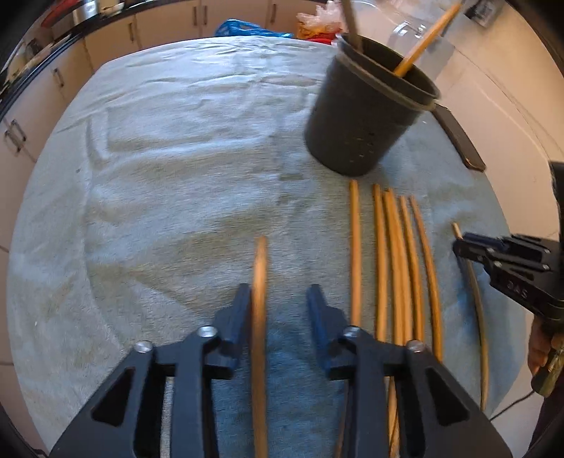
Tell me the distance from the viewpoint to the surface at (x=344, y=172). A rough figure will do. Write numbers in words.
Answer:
one hundred seventy-one millimetres
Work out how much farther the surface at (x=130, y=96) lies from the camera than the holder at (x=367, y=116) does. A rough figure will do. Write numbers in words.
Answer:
sixty-two millimetres
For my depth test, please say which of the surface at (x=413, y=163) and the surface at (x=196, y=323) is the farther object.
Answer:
the surface at (x=413, y=163)
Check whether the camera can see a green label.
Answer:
no
